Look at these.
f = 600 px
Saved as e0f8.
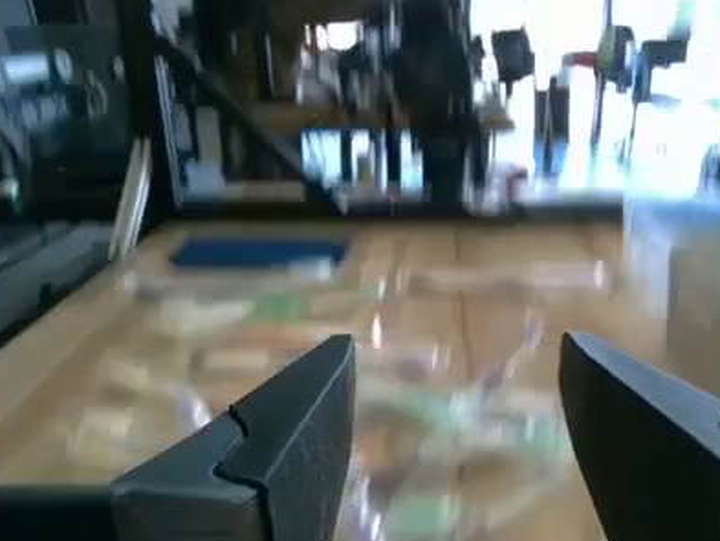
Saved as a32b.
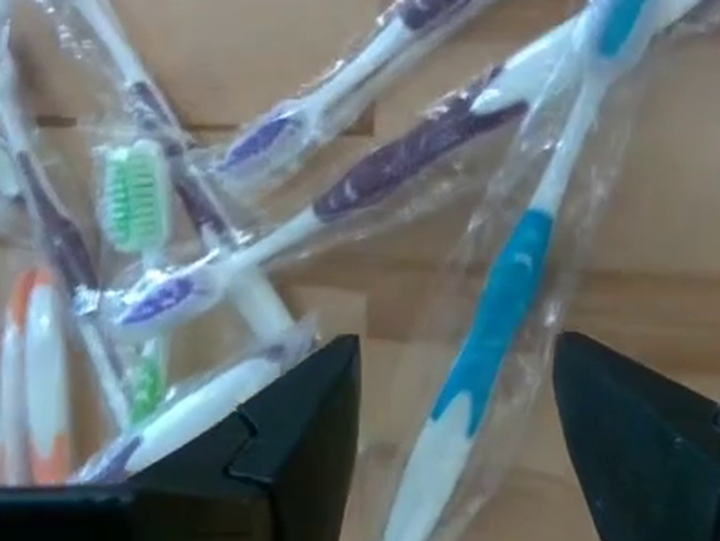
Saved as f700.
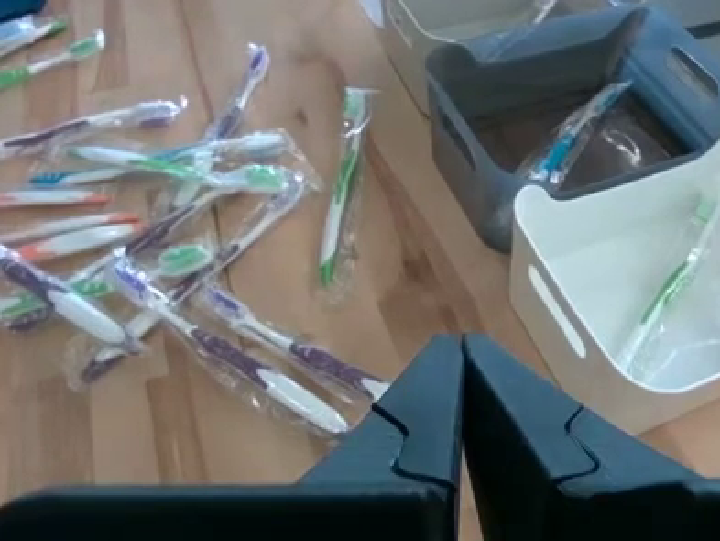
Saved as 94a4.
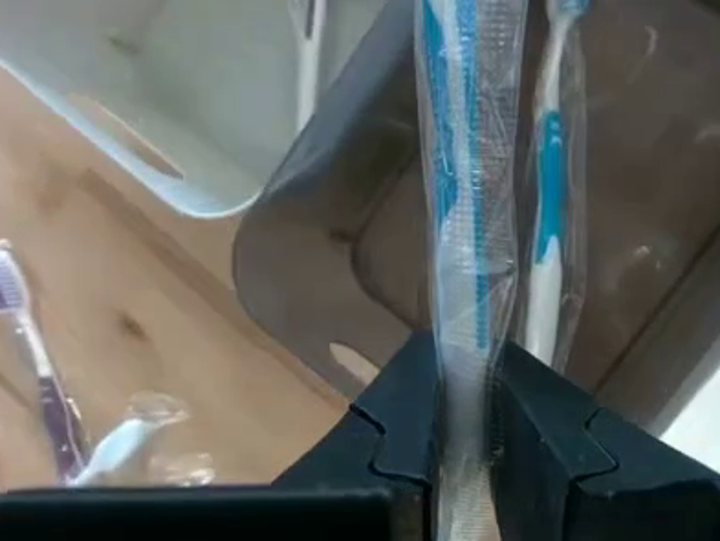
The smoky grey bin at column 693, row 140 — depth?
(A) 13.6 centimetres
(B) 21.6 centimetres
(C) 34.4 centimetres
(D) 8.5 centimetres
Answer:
B
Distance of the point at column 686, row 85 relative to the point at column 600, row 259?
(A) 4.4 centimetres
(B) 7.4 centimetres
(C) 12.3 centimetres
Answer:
B
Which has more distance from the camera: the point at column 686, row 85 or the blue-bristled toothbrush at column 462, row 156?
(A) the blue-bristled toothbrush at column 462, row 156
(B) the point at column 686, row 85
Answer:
B
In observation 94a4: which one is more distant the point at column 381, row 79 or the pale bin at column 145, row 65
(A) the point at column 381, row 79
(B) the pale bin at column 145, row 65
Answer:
B
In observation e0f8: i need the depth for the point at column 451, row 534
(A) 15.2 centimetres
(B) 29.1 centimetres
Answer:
B
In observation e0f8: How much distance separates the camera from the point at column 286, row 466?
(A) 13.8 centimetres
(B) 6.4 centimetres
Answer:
B
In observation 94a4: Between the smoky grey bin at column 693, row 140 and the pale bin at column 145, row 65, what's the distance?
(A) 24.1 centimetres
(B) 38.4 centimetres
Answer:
A
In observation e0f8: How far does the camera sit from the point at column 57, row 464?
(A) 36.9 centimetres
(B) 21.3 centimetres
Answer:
A
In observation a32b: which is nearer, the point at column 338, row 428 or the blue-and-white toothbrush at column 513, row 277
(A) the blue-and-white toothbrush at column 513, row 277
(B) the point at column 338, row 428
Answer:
B
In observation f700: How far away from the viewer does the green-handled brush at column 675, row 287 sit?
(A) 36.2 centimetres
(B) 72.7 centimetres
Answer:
A
